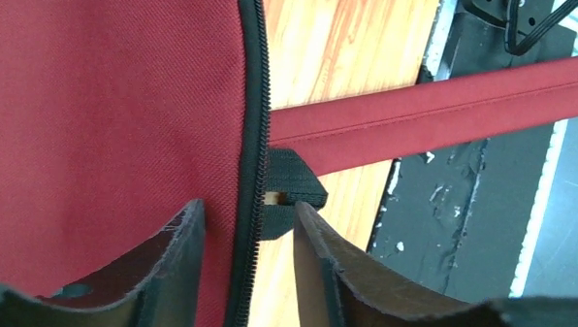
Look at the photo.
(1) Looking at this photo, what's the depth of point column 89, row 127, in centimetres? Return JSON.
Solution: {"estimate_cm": 18.4}
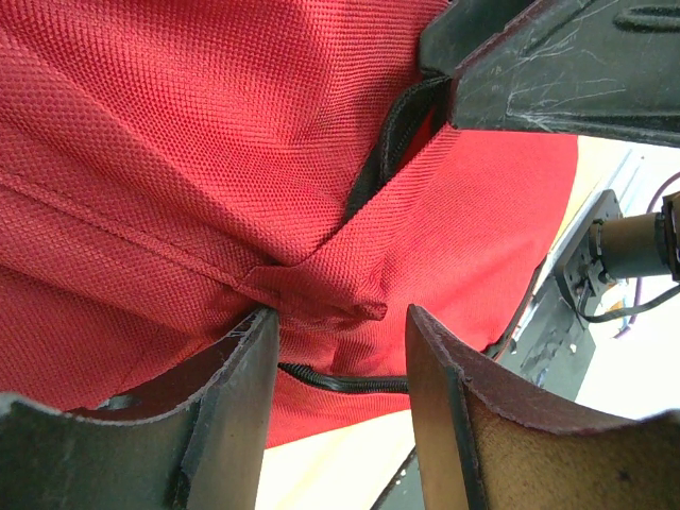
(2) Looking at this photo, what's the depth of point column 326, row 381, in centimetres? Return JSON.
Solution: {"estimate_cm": 17.3}
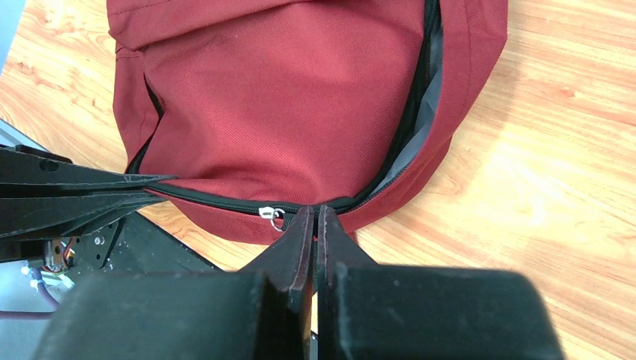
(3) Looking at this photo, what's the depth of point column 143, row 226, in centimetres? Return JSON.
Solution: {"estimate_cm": 36.2}
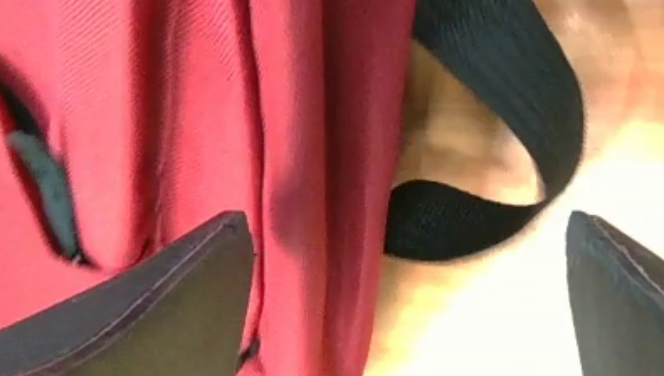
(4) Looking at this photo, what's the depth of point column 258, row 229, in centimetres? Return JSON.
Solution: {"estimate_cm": 17.9}
